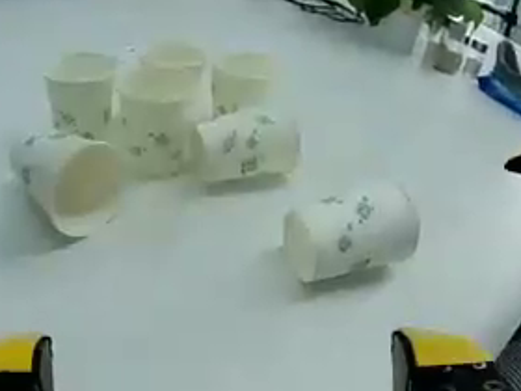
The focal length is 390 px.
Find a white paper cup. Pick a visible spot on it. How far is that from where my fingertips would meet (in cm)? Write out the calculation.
Where the fingertips would meet: pixel (212, 303), depth ≈ 12.4 cm
White paper cup: pixel (240, 146), depth ≈ 32.9 cm
Forward = object depth - fingertip depth = 32.9 - 12.4 = 20.5 cm
Right of the fingertips ≈ 2.0 cm
Down from the fingertips ≈ -5.6 cm
Total distance = √(forward² + right² + down²) = √(20.5² + 2.0² + (-5.6)²) = 21.3 cm
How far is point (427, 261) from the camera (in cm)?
30.2
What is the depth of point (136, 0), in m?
0.887
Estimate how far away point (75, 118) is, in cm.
34.1
